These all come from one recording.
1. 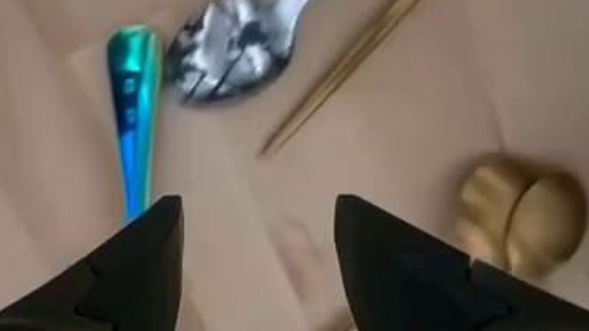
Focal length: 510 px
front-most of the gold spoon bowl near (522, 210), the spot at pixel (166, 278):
the spot at pixel (166, 278)
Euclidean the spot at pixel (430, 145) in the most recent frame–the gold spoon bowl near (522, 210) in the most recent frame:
3.8cm
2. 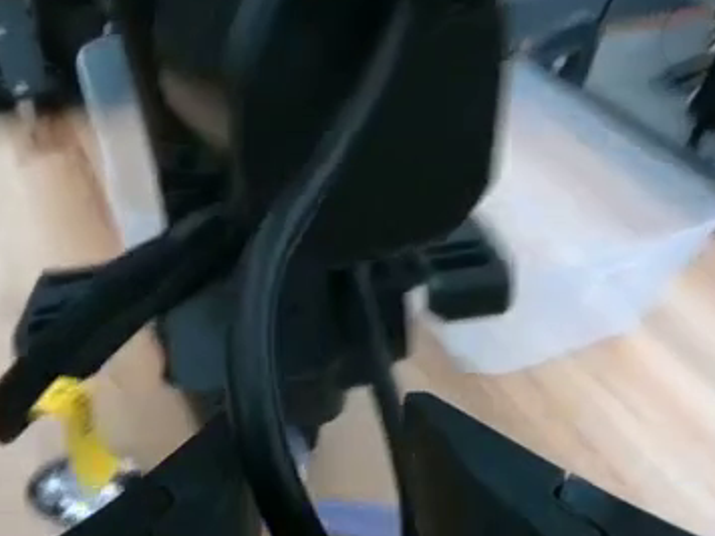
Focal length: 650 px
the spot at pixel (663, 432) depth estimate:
34.2cm
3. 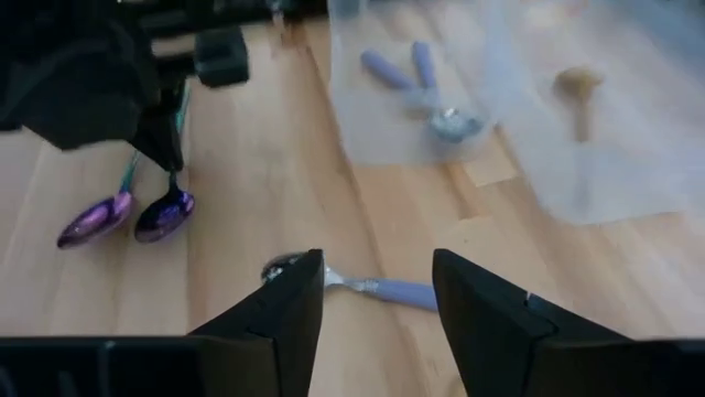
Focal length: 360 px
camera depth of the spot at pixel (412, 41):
41.9cm
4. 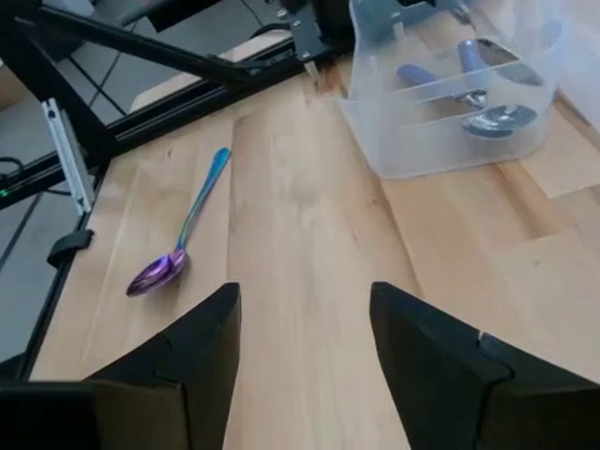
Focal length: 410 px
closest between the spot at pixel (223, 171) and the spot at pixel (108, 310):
the spot at pixel (108, 310)
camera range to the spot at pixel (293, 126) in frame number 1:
18.7cm
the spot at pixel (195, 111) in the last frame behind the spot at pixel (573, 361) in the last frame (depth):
32.5cm
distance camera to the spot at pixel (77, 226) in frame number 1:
19.9cm
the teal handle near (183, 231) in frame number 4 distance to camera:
38.4cm
